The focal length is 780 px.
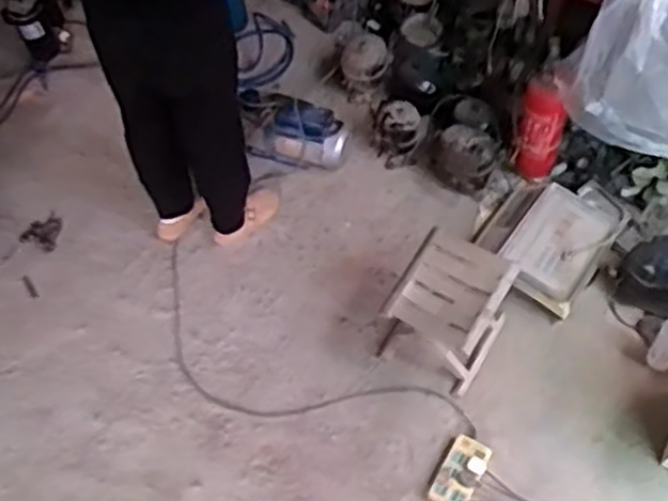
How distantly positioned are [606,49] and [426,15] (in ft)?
2.334

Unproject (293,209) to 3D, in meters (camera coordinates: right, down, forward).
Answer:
(-0.116, -0.115, 2.217)

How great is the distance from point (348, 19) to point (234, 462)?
144.9 centimetres

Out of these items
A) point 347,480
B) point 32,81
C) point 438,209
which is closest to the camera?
point 347,480

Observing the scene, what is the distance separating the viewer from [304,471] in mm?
1922

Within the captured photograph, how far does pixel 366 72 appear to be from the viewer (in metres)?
2.302

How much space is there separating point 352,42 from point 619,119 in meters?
0.863

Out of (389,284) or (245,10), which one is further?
(245,10)

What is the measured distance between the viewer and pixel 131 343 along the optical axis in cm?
208.4

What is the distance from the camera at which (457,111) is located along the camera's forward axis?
2217mm

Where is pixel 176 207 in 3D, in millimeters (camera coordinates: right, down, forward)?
(-428, -116, 2121)

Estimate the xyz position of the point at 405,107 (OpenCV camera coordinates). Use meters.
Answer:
(0.205, -0.410, 2.237)

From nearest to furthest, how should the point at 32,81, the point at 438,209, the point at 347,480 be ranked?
the point at 347,480, the point at 438,209, the point at 32,81

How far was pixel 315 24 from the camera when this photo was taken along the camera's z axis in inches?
100.01

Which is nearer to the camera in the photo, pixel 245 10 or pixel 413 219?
pixel 413 219

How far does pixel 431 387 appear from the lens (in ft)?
6.383

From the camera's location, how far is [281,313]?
2.064 metres

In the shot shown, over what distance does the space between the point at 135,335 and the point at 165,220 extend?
32.6 centimetres

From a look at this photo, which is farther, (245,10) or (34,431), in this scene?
(245,10)

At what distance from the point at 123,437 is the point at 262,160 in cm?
86.6

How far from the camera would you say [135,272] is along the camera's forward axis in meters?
2.161

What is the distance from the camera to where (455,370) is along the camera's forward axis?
1945 mm

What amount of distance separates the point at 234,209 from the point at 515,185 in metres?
0.775
